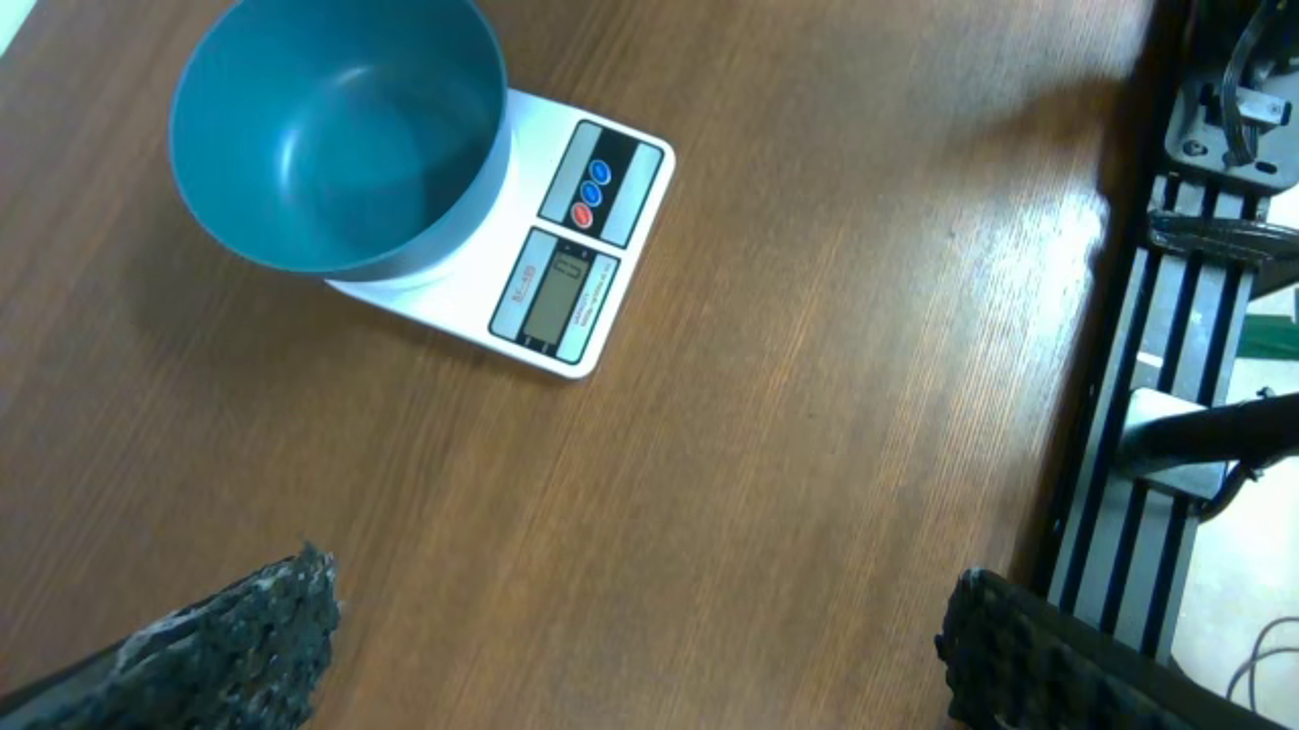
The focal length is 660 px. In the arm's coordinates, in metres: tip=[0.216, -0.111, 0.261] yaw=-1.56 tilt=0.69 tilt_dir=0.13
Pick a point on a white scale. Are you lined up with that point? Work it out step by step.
White scale: pixel (524, 293)
Going straight down, the gripper lands at: (698, 540)
Gap right in the image ≈ -0.097 m
Gap up in the image ≈ 0.136 m
Image right, in the arm's axes = (cos(yaw), sin(yaw)) = (cos(-1.56), sin(-1.56)) = (0.011, -1.000)
Image up, in the arm's axes = (-sin(yaw), cos(yaw)) = (1.000, 0.011)
Move = gap right * image right + gap up * image up = -0.097 * (0.011, -1.000) + 0.136 * (1.000, 0.011) = (0.135, 0.098) m
New position = tip + move = (0.216, -0.111) + (0.135, 0.098) = (0.351, -0.013) m
Distance to move = sqrt(0.135^2 + 0.098^2) = 0.167 m
Lined up (within 0.02 m)? 0.167 >= 0.02, so no
